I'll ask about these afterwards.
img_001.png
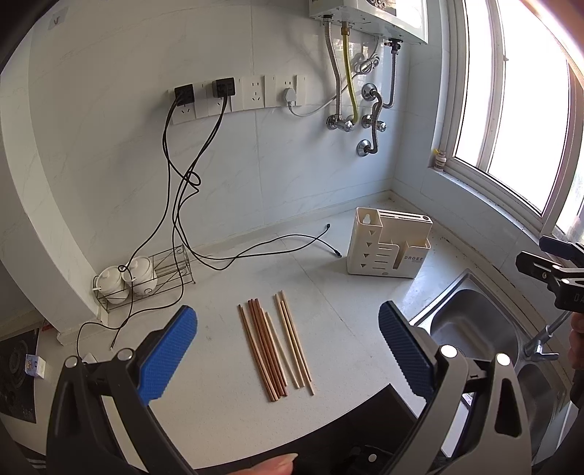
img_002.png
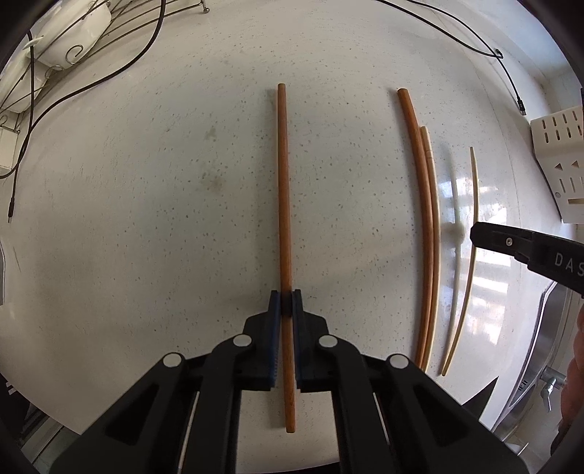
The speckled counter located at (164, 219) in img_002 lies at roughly 12.5 cm from the camera.
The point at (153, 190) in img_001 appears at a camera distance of 47.5 cm.
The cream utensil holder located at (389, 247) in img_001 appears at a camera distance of 51.0 cm.
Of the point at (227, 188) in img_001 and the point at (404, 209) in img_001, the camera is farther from the point at (404, 209) in img_001.
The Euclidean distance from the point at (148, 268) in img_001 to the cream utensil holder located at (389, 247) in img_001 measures 61.8 cm.
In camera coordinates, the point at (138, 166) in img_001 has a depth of 42.2 cm.
